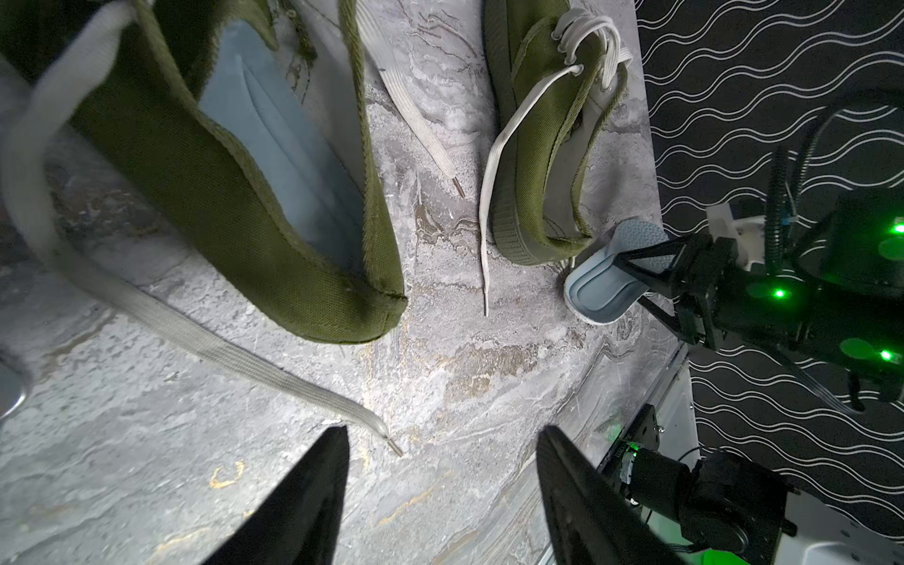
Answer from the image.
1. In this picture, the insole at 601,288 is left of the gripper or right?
Right
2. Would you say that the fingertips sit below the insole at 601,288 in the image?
Yes
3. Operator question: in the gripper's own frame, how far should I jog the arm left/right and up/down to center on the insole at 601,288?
Right: 17.2 centimeters, down: 8.7 centimeters
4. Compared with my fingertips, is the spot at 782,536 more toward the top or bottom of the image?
Bottom
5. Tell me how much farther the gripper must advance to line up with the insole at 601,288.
Roughly 23.7 centimeters
